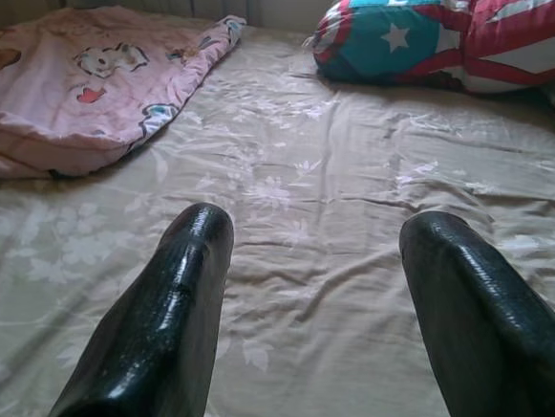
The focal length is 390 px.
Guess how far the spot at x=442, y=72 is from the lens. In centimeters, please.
About 99.2 centimeters.
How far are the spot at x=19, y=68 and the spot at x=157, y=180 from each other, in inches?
About 21.1 inches.
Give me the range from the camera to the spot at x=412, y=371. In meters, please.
About 0.422 meters.
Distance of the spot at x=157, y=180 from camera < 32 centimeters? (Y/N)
N.
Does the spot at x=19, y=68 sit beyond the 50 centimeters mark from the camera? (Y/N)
Y.
